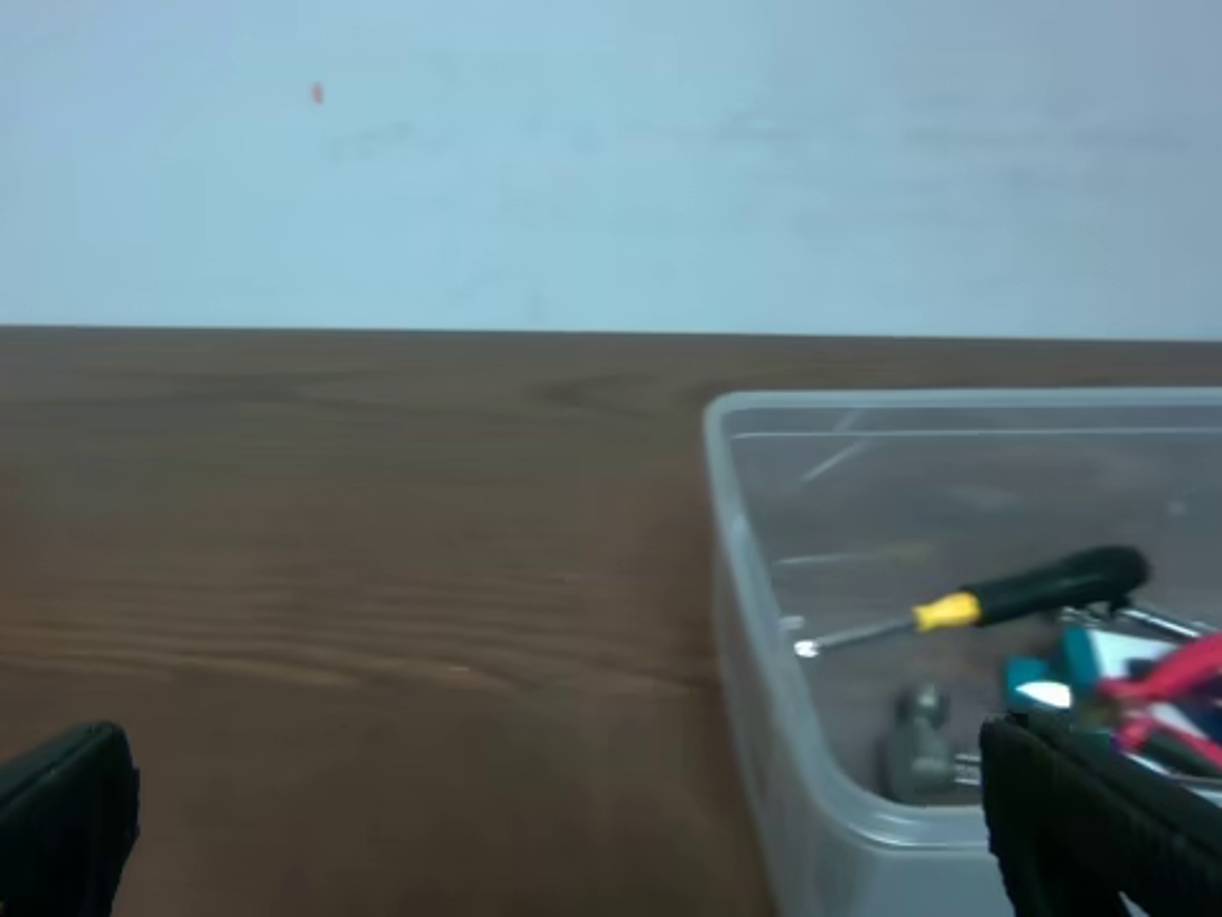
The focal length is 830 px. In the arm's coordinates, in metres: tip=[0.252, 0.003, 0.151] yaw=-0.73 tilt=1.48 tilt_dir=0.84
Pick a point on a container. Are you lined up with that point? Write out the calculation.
Container: pixel (894, 495)
Spot straight below the gripper: below the image
Offset right in the image ~ 0.132 m
Offset up in the image ~ 0.226 m
Image right, in the arm's axes = (cos(yaw), sin(yaw)) = (cos(-0.73), sin(-0.73)) = (0.745, -0.667)
Image up, in the arm's axes = (-sin(yaw), cos(yaw)) = (0.667, 0.745)
Move = offset right * image right + offset up * image up = 0.132 * (0.745, -0.667) + 0.226 * (0.667, 0.745) = (0.249, 0.080) m
New position = tip + move = (0.252, 0.003) + (0.249, 0.080) = (0.501, 0.083) m
Distance to move = sqrt(0.249**2 + 0.080**2) = 0.262 m
Lined up (within 0.02 m)? 0.262 >= 0.02, so no
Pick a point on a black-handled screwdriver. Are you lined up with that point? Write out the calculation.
Black-handled screwdriver: pixel (1098, 574)
Spot straight below the gripper: below the image
Offset right in the image ~ 0.209 m
Offset up in the image ~ 0.197 m
Image right, in the arm's axes = (cos(yaw), sin(yaw)) = (cos(-0.73), sin(-0.73)) = (0.745, -0.667)
Image up, in the arm's axes = (-sin(yaw), cos(yaw)) = (0.667, 0.745)
Move = offset right * image right + offset up * image up = 0.209 * (0.745, -0.667) + 0.197 * (0.667, 0.745) = (0.287, 0.007) m
New position = tip + move = (0.252, 0.003) + (0.287, 0.007) = (0.539, 0.010) m
Distance to move = sqrt(0.287**2 + 0.007**2) = 0.287 m
Lined up (within 0.02 m)? 0.287 >= 0.02, so no
